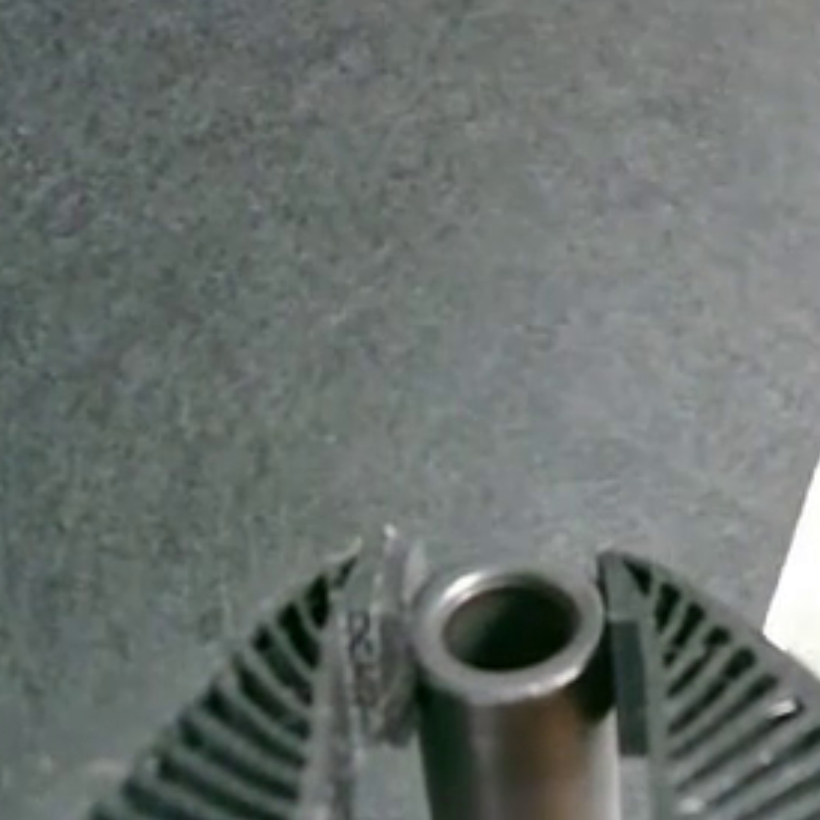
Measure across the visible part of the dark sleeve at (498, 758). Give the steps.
Real span ≈ 1.8 cm
Endpoints: (423, 765), (619, 747)
Span in the image = √((619 - 423)² + (765 - 747)²) = 197 px
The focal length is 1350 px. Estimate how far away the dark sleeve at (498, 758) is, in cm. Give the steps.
Depth = focal length · real span / span in the image = 1350 · 1.8 / 197 = 12.3 cm
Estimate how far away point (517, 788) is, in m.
0.12
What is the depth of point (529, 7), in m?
0.31
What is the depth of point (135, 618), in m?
0.23
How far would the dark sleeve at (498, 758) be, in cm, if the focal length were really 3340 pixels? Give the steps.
Depth = focal length · real span / span in the image = 3340 · 1.8 / 197 = 30.5 cm
